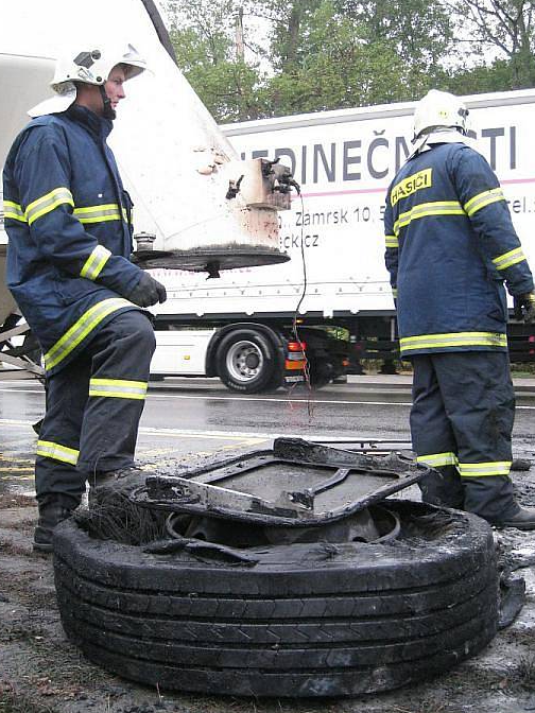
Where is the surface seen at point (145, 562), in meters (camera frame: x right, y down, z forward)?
(-0.28, 0.48, 2.19)

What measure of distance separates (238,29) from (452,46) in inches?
264

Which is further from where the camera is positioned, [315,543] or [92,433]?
[92,433]

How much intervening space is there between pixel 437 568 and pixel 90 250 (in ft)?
5.61

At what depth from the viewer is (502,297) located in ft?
12.9

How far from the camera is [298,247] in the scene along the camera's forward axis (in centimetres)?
1288

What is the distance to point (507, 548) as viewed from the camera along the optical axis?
11.4 ft

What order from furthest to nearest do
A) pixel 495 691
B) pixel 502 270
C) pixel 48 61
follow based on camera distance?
1. pixel 48 61
2. pixel 502 270
3. pixel 495 691

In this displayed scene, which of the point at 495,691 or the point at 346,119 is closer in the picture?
the point at 495,691

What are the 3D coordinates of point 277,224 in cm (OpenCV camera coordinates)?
(5, -68, 485)

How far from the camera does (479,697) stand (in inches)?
81.8

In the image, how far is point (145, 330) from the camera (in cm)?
326

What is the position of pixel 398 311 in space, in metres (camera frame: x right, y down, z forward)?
(0.57, -0.20, 4.09)

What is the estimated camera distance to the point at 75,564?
7.68 ft

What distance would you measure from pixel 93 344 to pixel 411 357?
1.43m

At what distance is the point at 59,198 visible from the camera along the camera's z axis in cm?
326

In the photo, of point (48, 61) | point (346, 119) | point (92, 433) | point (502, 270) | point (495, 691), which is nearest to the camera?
point (495, 691)

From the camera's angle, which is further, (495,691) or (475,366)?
(475,366)

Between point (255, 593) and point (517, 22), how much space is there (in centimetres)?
2689

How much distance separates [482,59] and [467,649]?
27399 millimetres

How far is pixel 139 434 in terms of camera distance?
7378mm

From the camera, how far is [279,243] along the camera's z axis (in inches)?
194

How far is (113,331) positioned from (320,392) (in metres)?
9.76
